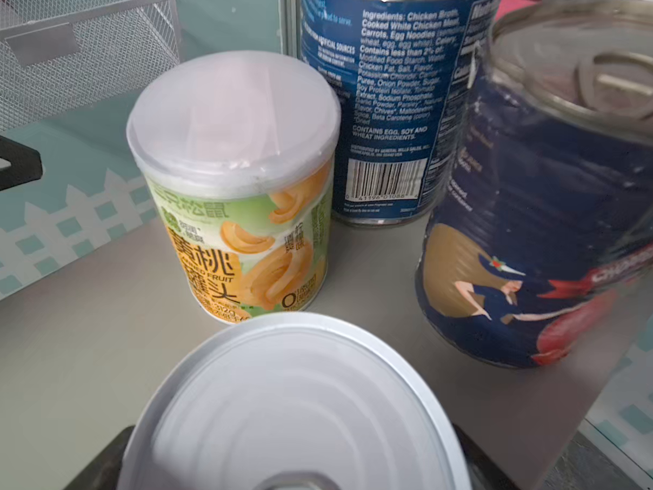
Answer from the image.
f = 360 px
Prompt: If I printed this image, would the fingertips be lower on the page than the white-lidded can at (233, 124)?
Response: yes

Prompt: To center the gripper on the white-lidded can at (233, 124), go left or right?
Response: left

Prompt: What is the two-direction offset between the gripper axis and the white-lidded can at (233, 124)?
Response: left: 0.017 meters, up: 0.067 meters

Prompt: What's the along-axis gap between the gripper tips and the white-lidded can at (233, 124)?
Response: 0.062 meters

